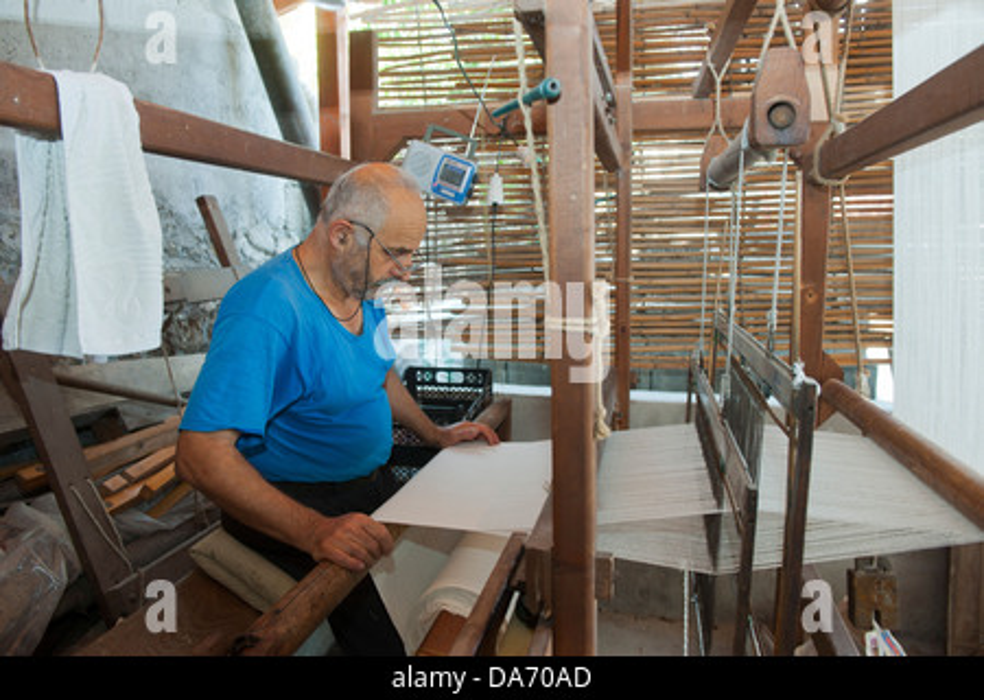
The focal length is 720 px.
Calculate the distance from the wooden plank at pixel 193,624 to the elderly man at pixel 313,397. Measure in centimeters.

Best guess: 46.5 centimeters.

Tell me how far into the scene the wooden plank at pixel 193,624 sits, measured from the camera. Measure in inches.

Around 51.2 inches.

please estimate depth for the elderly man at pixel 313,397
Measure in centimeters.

Roughly 145.3 centimeters.

